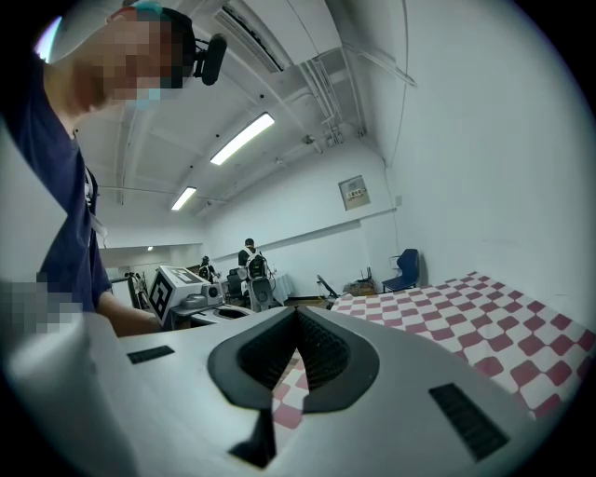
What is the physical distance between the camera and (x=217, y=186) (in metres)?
3.30

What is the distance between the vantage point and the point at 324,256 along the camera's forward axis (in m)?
2.79

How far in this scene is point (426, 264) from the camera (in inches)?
54.79

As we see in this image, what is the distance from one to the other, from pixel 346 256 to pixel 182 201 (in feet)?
12.44

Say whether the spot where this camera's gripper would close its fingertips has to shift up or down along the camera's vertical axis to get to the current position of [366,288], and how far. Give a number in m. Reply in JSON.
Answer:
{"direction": "down", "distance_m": 0.855}

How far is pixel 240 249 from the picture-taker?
12.337 feet

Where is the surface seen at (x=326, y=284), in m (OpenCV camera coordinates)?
(0.360, 0.604, 1.701)

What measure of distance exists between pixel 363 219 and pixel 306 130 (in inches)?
72.99

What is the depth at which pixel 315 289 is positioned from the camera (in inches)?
113.30

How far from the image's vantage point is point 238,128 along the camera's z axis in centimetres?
193.7

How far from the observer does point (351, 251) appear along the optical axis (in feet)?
8.34

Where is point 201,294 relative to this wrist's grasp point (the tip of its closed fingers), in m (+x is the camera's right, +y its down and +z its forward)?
(-0.146, 0.039, 0.082)

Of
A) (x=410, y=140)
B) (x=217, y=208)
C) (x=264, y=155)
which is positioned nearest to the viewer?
(x=410, y=140)

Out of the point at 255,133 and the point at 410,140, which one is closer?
the point at 410,140

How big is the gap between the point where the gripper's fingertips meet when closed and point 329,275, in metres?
2.81

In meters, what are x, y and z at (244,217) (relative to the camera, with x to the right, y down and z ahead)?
(-1.445, -0.521, 3.646)

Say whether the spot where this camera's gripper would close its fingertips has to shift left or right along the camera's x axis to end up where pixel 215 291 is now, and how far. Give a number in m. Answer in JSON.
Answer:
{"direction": "left", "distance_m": 0.131}

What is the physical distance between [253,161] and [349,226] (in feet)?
8.06

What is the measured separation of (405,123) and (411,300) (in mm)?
1471

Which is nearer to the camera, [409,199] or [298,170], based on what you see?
[409,199]

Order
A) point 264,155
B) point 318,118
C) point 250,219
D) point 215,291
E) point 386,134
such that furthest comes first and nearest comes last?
point 250,219 → point 264,155 → point 318,118 → point 386,134 → point 215,291

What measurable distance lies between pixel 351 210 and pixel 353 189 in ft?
1.27

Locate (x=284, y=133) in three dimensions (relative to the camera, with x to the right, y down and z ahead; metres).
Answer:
(-0.246, -1.902, 2.244)

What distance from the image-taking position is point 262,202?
11.004 ft

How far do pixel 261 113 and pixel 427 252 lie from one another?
301.0 cm

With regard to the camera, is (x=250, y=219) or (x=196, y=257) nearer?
(x=250, y=219)

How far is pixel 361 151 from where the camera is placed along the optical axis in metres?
2.29
